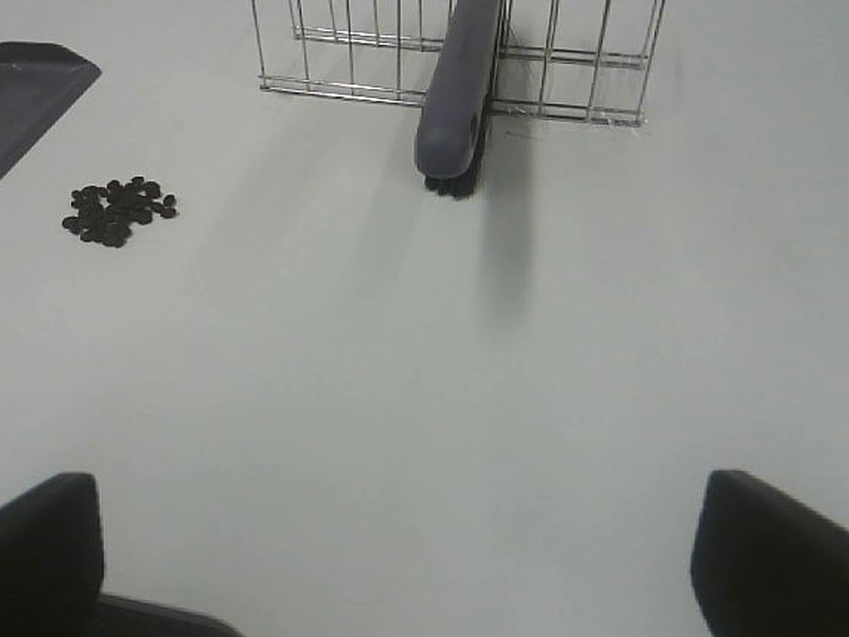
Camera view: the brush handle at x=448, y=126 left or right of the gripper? right
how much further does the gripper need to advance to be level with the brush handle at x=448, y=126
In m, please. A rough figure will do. about 0.25 m
